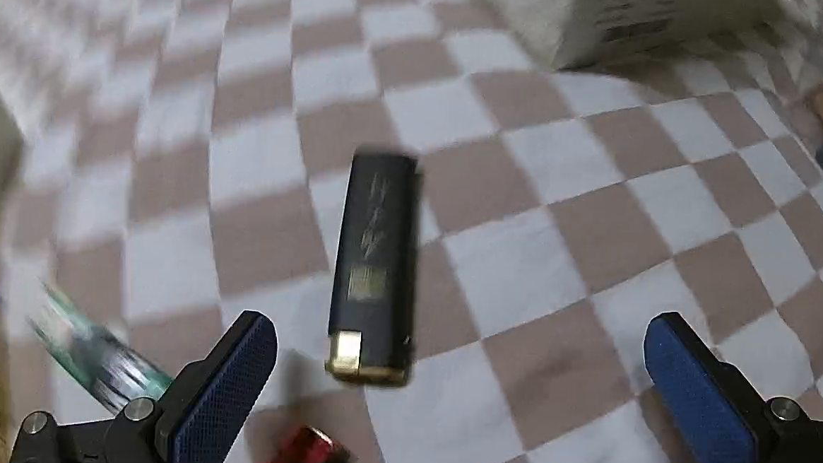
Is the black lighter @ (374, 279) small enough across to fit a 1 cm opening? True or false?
False

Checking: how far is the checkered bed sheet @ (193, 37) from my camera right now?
The camera is separated from the checkered bed sheet @ (193, 37) by 20.1 cm.

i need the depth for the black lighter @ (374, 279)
The estimated depth of the black lighter @ (374, 279) from the camera is 12.6 cm.

